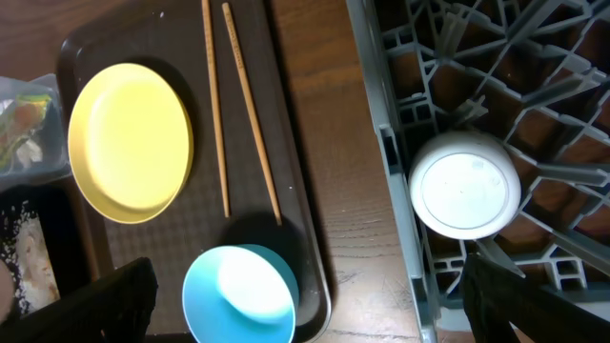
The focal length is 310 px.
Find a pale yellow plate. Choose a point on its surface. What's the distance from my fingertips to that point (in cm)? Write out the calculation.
Where the fingertips would meet: pixel (301, 283), depth ≈ 9.5 cm
Pale yellow plate: pixel (130, 133), depth ≈ 37.2 cm
Forward = object depth - fingertip depth = 37.2 - 9.5 = 27.7 cm
Right of the fingertips ≈ -20.8 cm
Down from the fingertips ≈ -7.9 cm
Straight-line distance = √(forward² + right² + down²) = √(27.7² + (-20.8)² + (-7.9)²) = 35.5 cm
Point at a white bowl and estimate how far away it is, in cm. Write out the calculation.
Location: (464, 186)
Edges: (464, 132), (464, 238)
Apparent size = 238 - 132 = 106 px
Physical size ≈ 6.1 cm
Distance from the camera = focal length · physical size / apparent size = 310 · 6.1 / 106 = 17.8 cm
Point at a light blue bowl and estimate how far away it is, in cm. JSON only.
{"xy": [221, 320], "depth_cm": 33.2}
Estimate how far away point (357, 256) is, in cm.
29.7
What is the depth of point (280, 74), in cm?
31.3
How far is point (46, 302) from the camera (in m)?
0.437
